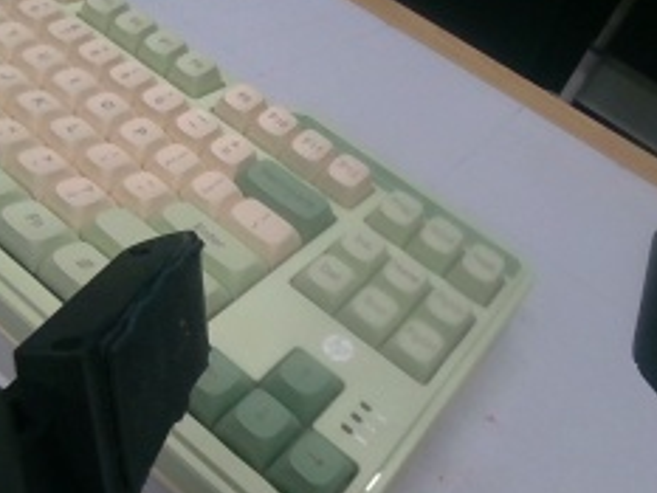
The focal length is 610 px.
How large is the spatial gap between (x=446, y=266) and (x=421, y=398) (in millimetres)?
57

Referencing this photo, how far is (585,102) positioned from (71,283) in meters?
1.67

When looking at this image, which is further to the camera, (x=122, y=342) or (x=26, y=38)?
(x=26, y=38)

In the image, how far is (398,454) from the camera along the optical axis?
0.578ft

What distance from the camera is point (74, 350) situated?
0.213 feet

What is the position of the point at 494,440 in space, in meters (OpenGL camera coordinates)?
(0.061, -0.071, -0.217)

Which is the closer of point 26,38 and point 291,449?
point 291,449

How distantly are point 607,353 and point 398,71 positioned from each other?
0.23 meters

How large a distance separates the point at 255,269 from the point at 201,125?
0.07 meters

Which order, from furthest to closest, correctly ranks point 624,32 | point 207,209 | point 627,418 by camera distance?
1. point 624,32
2. point 627,418
3. point 207,209

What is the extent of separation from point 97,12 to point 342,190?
0.465 ft

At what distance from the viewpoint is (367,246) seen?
22.0 centimetres

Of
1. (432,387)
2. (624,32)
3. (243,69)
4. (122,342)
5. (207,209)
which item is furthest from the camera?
(624,32)

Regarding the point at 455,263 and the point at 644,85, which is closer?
the point at 455,263

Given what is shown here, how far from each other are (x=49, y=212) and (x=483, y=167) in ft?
0.78

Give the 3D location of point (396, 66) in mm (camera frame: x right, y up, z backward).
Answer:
(46, 122, -411)

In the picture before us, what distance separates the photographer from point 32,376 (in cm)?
6.5

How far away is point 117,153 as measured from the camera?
0.22m

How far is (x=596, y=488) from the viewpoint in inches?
8.44

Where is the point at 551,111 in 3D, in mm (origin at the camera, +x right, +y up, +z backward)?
(175, 106, -468)

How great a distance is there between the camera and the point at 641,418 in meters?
0.25

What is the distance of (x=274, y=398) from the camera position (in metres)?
0.17

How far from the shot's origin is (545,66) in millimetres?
1646
